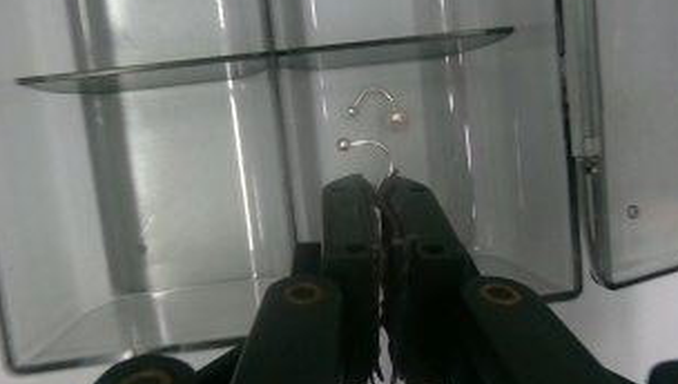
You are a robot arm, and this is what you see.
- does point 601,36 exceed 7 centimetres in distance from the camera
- Yes.
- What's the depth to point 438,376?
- 8.0 centimetres.
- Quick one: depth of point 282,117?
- 14.0 centimetres.
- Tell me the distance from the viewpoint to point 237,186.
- 14.1 centimetres.
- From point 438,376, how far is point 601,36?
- 11.9 centimetres.
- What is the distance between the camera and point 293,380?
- 5.6 centimetres.
